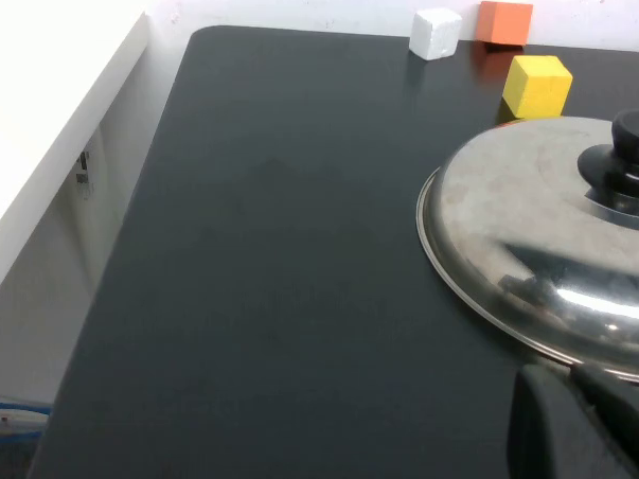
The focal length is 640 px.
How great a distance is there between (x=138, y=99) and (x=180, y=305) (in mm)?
420

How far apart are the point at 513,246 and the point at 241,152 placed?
0.644 feet

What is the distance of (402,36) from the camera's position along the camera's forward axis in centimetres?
62.1

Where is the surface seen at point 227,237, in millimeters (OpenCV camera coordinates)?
(-52, -1, 360)

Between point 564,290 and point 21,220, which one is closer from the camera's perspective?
point 564,290

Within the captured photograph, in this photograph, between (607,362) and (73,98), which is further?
(73,98)

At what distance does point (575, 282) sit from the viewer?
0.30 m

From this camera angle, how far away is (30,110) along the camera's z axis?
464 mm

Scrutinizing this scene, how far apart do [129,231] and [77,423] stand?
0.416 feet

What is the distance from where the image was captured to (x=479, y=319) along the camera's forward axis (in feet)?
1.06

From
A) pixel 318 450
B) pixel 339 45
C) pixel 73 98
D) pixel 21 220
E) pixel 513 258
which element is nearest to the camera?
pixel 318 450

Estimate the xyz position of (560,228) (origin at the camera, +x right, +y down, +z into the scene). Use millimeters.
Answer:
(119, -5, 321)

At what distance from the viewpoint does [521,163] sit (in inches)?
14.41

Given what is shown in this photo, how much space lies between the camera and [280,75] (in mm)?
527

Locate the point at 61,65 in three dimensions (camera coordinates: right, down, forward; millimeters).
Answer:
(-209, -141, 524)

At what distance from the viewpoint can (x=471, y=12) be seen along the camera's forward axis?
61.0cm

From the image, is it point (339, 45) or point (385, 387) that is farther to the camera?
point (339, 45)

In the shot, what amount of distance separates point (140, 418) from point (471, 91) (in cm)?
38.1

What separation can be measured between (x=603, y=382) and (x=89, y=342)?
0.24 metres

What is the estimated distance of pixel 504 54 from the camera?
59.0 cm

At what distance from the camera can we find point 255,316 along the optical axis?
31.3 centimetres

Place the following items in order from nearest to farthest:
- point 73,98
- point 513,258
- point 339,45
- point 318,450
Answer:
point 318,450
point 513,258
point 73,98
point 339,45
